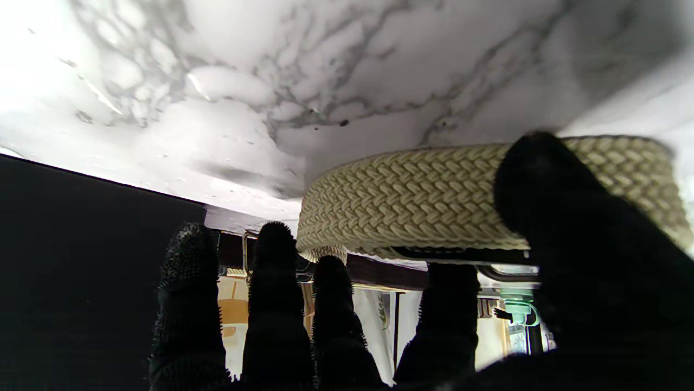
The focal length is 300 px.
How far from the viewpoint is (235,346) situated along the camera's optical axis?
0.71 meters

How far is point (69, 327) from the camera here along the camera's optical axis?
131 millimetres

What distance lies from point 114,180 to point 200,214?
0.155ft

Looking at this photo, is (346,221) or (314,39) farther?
(346,221)

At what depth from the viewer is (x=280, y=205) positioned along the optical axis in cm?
18.3

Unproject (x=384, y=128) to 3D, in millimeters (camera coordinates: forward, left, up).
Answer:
(93, -14, 22)

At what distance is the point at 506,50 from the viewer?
6.2 cm

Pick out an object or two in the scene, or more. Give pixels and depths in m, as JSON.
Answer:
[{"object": "woven coil", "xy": [412, 201], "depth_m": 0.089}]

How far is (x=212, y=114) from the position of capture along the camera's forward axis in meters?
0.09

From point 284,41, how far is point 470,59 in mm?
41

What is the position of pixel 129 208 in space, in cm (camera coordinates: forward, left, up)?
(15.7, 11.2, -0.5)

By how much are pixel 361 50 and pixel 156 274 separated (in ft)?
0.52

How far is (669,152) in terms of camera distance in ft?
0.31

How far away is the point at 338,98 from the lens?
0.264 ft

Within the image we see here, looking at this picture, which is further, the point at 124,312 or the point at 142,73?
the point at 124,312

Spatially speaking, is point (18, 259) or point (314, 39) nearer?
point (314, 39)

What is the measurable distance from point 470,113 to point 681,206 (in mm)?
60

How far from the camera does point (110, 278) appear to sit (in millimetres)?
146
